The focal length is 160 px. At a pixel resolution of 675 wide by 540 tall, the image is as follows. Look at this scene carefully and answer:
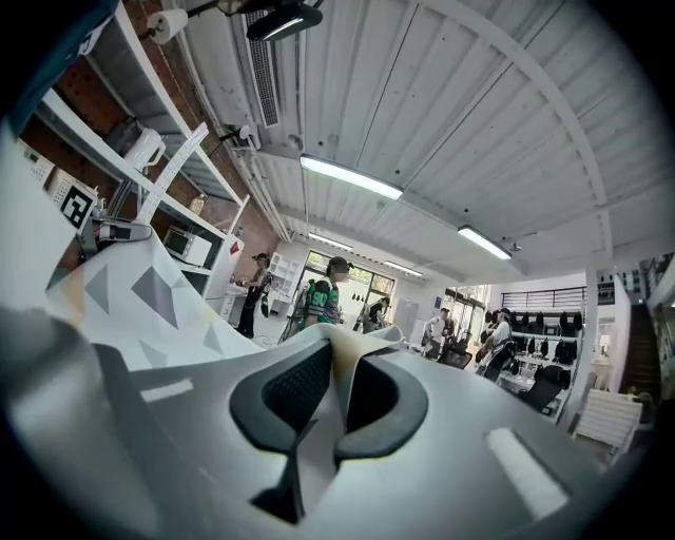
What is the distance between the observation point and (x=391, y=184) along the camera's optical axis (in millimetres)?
1582

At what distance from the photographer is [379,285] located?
5063 mm

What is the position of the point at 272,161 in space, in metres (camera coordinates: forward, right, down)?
(2.225, -1.039, -1.645)

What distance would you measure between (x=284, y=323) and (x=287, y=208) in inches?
126.42

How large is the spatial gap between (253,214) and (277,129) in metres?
2.01

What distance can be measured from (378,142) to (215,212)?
93.77 inches

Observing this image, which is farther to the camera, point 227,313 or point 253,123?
point 227,313

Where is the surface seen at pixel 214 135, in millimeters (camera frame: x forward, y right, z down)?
(1335, -1492, -1564)

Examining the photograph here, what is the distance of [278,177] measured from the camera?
2609mm

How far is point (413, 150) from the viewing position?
4.574 ft

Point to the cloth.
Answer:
(138, 294)

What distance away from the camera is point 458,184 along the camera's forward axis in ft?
5.04

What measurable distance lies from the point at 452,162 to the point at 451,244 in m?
1.93

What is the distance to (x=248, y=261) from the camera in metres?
3.65

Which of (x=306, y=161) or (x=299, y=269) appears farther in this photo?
(x=299, y=269)

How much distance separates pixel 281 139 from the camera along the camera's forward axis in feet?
5.79

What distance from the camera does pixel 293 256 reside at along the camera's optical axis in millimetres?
5019
